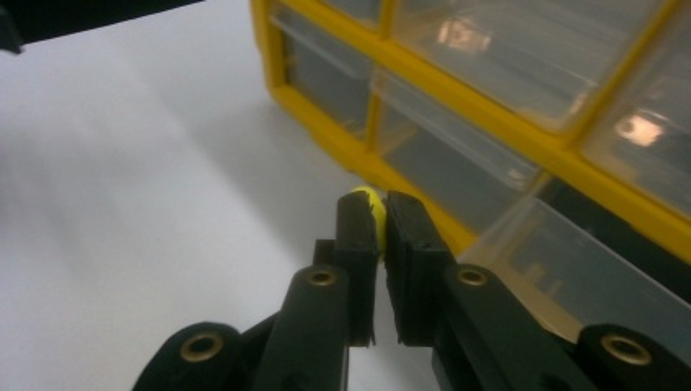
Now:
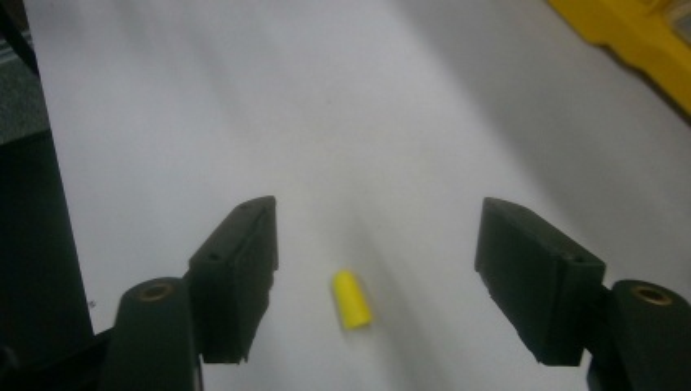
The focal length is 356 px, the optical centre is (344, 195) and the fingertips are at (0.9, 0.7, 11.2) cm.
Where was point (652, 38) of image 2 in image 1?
[371, 167]
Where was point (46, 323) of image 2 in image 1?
out of view
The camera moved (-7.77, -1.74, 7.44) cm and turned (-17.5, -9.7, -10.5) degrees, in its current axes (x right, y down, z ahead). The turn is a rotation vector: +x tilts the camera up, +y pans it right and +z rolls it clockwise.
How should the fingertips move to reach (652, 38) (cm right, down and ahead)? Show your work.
In image 1: (371, 167)
Lens distortion: small
Corrected for the turn = (371, 167) rotated by (17.5, 9.7, 10.5) degrees = (453, 61)
Shift in x = 453 − 652 = -199 px
Pixels from centre = 453 − 344 = 109 px
Depth = (focal length × move right − pixels from centre × move ahead) ÷ shift = (356 × (-7.77) − 109 × 7.44) ÷ (-199) = (-2766.12 − 810.96) ÷ (-199) = -3577.08 ÷ (-199) = 18.0 cm
Right of the camera = (x − centre x) × depth ÷ focal length = (652 − 344) × 18.0 ÷ 356 = 15.6 cm
Down from the camera = (y − centre y) × depth ÷ focal length = (38 − 195) × 18.0 ÷ 356 = -7.9 cm
From the fingertips = (right, down, depth) − fingertips = (15.6, -7.9, 18.0) − (0.9, 0.7, 11.2) = (14.7, -8.6, 6.8) cm
Is that point where the fingertips would close? no
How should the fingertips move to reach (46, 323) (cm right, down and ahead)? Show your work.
In image 1: out of view, so can't triangulate
Depth ≈ 16.1 cm
Right of the camera ≈ -13.7 cm
Down from the camera ≈ 5.9 cm
From the fingertips = (right, down, depth) − fingertips = (-13.7, 5.9, 16.1) − (0.9, 0.7, 11.2) = (-14.6, 5.2, 4.9) cm
Is that point where the fingertips would close? no
